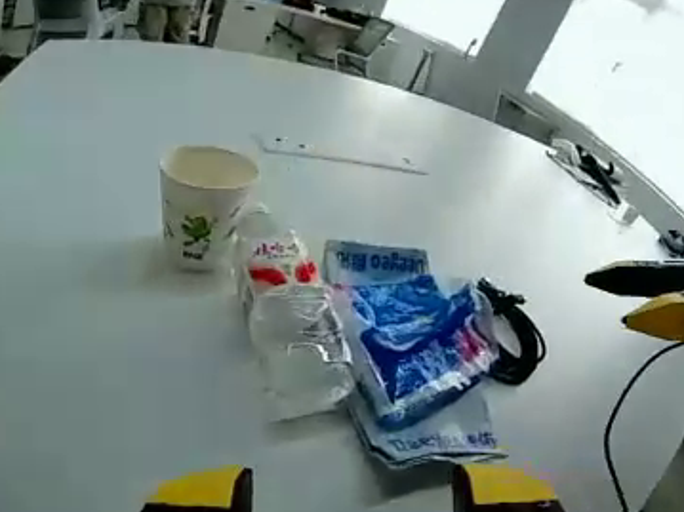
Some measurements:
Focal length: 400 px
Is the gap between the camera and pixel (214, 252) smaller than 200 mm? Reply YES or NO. NO.
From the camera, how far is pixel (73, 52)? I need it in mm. 641 mm.
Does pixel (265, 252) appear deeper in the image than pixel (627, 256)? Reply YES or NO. NO.
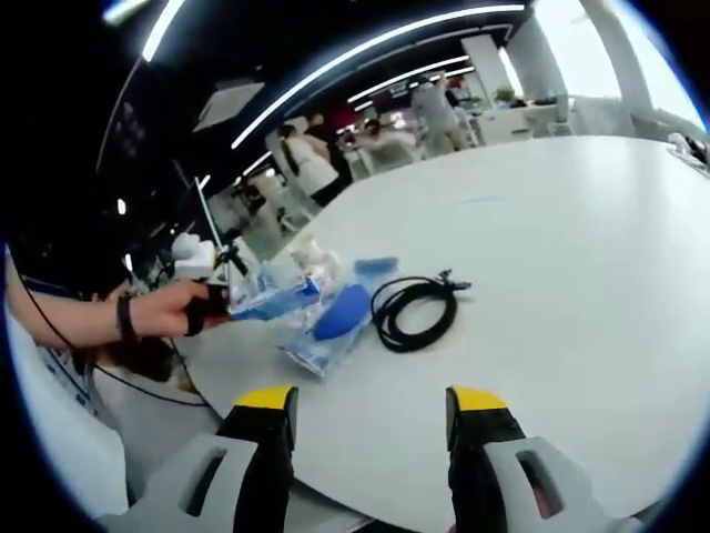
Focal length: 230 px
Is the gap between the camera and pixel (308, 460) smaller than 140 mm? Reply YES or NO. NO.
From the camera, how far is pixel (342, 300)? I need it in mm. 372 mm.
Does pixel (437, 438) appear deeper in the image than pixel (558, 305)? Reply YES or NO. NO.
